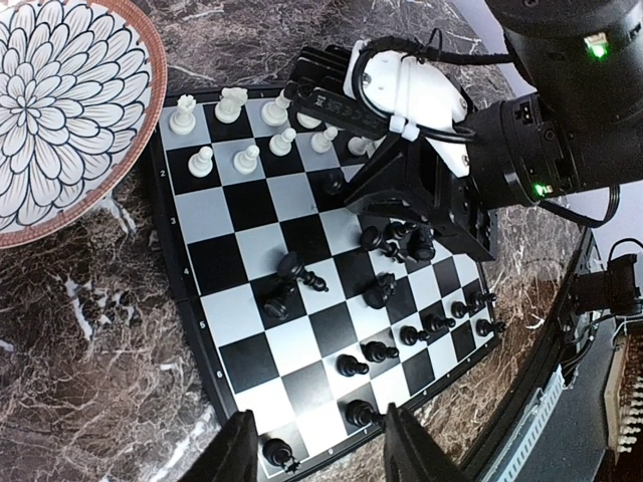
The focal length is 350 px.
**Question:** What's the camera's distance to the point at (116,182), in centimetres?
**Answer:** 17 cm or so.

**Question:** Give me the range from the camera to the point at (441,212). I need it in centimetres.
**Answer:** Its depth is about 15 cm.

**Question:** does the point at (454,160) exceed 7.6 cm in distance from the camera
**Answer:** Yes

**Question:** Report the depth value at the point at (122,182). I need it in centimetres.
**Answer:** I'd say 20 cm.

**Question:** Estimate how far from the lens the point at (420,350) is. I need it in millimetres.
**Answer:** 262 mm.

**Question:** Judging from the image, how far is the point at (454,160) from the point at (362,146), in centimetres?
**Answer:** Straight line: 12 cm.

